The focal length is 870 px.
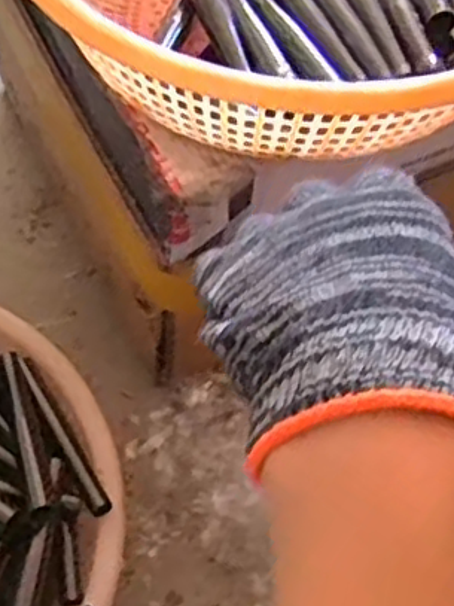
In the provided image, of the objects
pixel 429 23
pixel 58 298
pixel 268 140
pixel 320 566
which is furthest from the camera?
pixel 58 298

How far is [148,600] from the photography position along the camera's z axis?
72.9cm

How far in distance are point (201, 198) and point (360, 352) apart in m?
0.377

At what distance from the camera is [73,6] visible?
0.484m

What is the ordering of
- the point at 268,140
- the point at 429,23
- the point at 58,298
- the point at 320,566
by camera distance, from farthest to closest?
the point at 58,298 > the point at 429,23 > the point at 268,140 > the point at 320,566

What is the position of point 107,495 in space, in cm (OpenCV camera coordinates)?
(-8.9, 14.2, 64.0)

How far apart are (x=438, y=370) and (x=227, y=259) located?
0.316 ft

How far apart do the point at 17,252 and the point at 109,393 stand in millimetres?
181

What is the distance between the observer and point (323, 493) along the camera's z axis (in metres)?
0.217

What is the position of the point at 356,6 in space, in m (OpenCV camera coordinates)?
(0.093, -0.215, 0.632)

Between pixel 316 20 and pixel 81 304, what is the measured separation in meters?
0.377

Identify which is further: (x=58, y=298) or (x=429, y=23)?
(x=58, y=298)

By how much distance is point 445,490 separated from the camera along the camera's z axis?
21.8 cm

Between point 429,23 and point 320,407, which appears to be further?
point 429,23

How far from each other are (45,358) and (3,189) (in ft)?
0.950

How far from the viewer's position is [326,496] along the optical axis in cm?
21.7

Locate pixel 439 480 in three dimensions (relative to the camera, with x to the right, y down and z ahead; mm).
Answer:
(52, 44, 218)

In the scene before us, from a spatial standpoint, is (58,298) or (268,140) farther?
(58,298)

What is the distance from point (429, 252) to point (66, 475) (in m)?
0.459

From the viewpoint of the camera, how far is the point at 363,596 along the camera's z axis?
0.210 m

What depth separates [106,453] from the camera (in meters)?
0.666

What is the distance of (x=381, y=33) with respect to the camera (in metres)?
0.620

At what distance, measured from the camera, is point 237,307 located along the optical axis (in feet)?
0.904
